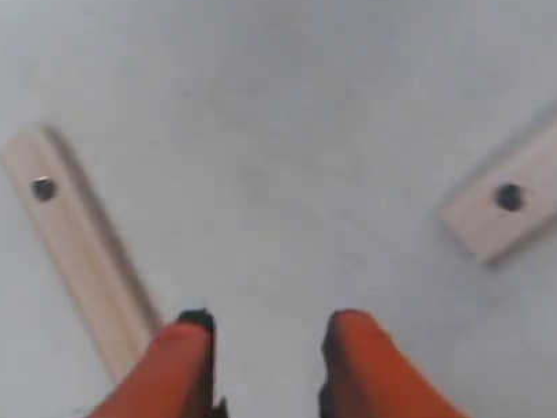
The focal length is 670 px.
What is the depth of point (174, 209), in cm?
20.4
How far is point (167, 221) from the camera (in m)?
0.20
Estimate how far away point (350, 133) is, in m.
0.19
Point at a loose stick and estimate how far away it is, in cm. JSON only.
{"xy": [77, 242], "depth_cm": 21.0}
